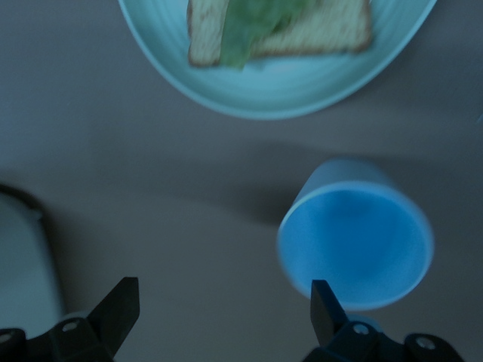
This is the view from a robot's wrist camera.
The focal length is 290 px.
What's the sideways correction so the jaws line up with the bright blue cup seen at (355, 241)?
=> right by 0.092 m
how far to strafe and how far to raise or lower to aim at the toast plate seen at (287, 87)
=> right by 0.040 m, up by 0.125 m
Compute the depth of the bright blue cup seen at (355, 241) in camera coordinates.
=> 0.215 m
